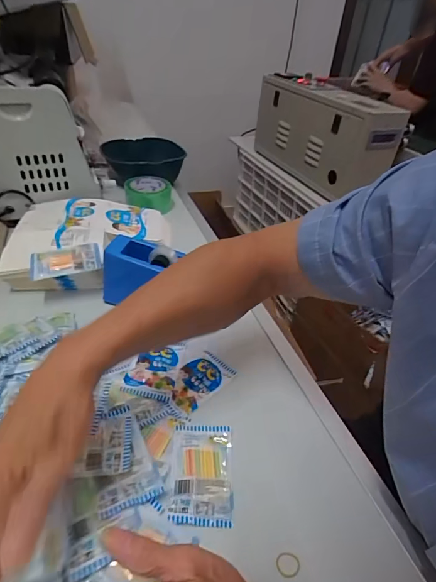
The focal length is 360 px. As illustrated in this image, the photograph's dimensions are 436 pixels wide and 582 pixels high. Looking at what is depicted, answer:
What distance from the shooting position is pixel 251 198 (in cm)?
152.9

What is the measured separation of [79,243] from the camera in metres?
0.610

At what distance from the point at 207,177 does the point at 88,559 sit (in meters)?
1.816

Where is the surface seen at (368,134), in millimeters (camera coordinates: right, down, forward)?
(389, -403, 941)

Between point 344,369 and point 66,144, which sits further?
point 344,369

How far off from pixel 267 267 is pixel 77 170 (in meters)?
0.579

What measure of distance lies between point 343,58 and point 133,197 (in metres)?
2.136

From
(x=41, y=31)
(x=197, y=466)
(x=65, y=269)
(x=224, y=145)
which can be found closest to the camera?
(x=197, y=466)

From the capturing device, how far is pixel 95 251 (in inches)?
23.03

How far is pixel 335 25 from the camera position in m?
1.983

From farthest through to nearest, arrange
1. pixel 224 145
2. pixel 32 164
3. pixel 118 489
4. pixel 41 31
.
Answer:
pixel 224 145 → pixel 41 31 → pixel 32 164 → pixel 118 489

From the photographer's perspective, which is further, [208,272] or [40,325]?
[40,325]

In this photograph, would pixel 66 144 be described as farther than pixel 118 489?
Yes

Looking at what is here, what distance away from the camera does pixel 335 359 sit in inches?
40.78

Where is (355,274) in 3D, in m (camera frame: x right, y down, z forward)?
(0.111, -0.013, 0.293)

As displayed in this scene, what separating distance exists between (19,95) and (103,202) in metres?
0.225

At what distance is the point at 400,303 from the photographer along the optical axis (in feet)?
0.829

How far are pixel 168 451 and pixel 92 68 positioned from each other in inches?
52.45

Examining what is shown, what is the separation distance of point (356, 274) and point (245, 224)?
1.338 metres

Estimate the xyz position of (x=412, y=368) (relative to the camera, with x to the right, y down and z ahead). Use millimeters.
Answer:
(144, 58, 270)

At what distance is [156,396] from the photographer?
1.455 feet

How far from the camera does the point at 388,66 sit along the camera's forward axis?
5.675 ft

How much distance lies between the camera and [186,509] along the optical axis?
0.349 m
